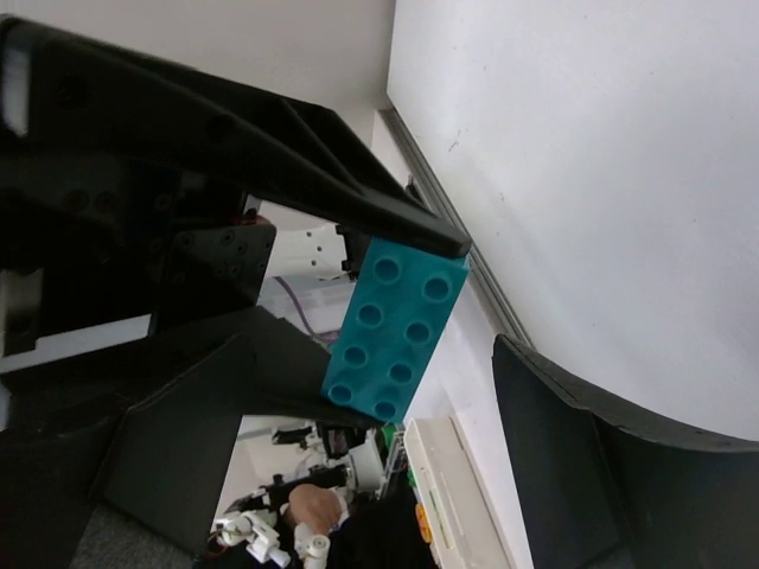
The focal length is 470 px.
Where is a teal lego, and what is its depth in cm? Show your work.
Pixel: (397, 332)
Edges: (348, 309), (436, 343)
Size in the image = sqrt((436 - 348)^2 + (343 - 309)^2) = 94 px
Physical size ≈ 3.1 cm
Depth = focal length * physical size / size in the image = 470 * 3.1 / 94 = 15.5 cm
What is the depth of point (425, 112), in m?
0.637
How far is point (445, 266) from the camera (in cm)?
14.2
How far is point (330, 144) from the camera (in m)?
0.172
